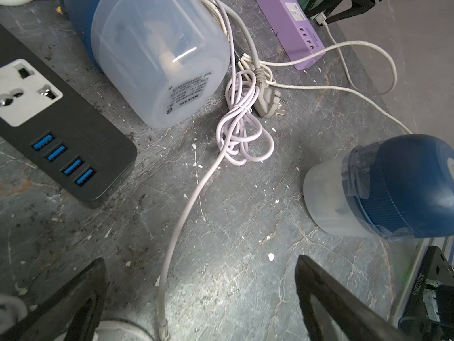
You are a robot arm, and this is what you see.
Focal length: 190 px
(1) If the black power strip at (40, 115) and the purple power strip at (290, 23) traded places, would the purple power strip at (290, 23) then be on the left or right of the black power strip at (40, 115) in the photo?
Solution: Left.
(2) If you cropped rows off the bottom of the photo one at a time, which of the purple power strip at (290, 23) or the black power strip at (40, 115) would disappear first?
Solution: The black power strip.
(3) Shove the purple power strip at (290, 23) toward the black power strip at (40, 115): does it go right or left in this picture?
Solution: Left.
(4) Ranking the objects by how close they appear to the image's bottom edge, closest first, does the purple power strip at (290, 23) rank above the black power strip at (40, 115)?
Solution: No.
